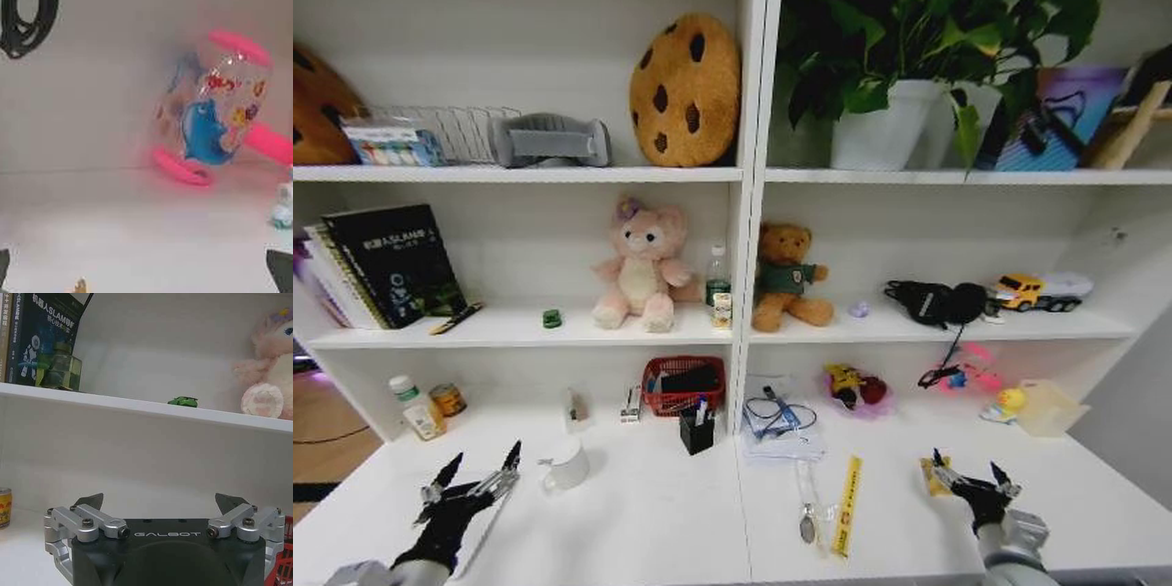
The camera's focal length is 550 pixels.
Which is closer: pixel (259,17), pixel (28,76)?

pixel (28,76)

Give the depth of pixel (161,22) relative to the camera. [inches] Leave out the unit.

24.9

Compute the depth of pixel (289,191) in camera coordinates. [inches] Leave out the unit.

20.4

Looking at this photo, what's the depth of pixel (213,133)? [inches] Leave out the unit.

23.2

Distance from pixel (259,17) to pixel (236,214)? [inches] Leave out the unit.

11.0

